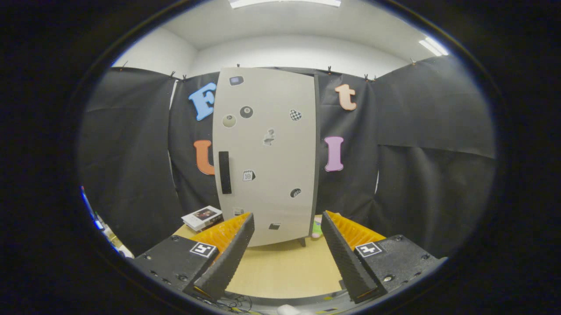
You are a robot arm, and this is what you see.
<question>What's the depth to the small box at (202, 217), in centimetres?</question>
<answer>71.3 cm from the camera.</answer>
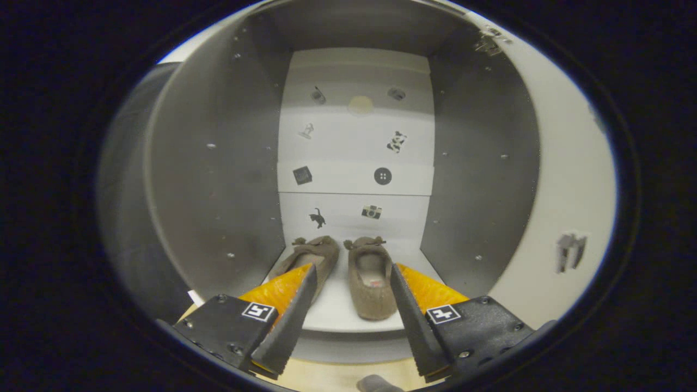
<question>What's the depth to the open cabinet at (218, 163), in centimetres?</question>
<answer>16.8 cm from the camera.</answer>
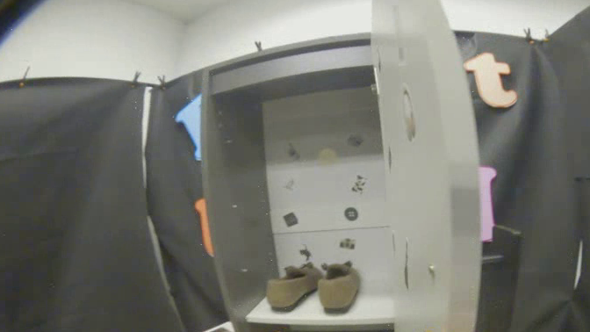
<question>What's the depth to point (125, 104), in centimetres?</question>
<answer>128.5 cm from the camera.</answer>
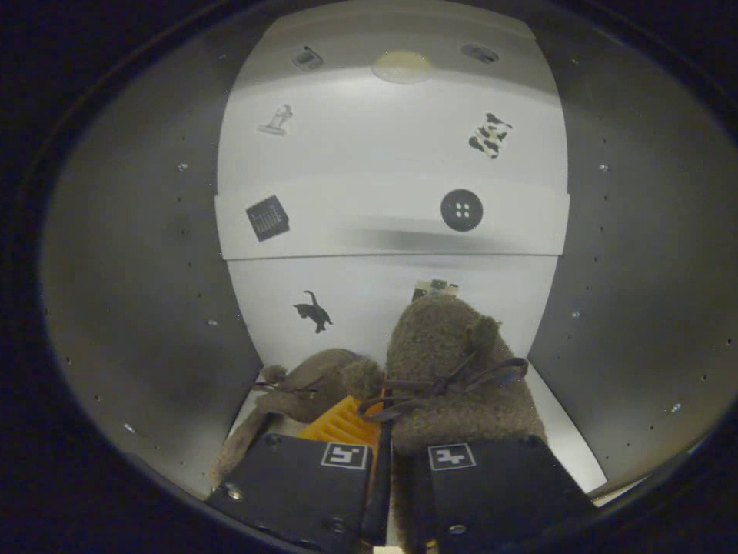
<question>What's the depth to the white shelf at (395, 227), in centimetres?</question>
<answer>20.6 cm from the camera.</answer>
